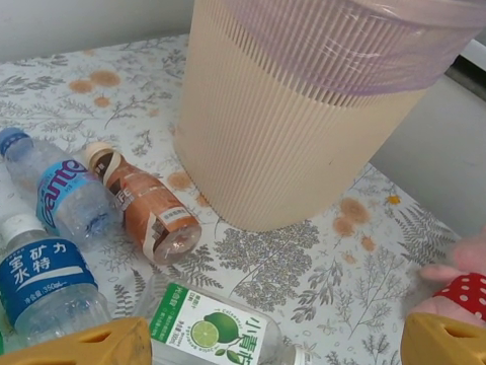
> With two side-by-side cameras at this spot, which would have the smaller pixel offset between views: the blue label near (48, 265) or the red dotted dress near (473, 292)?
the red dotted dress
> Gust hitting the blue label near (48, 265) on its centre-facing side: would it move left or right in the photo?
left
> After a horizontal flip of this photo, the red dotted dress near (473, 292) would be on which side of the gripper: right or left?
left
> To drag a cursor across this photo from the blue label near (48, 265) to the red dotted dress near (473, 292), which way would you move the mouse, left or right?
right
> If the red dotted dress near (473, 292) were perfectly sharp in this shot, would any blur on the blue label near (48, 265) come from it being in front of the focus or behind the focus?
in front of the focus
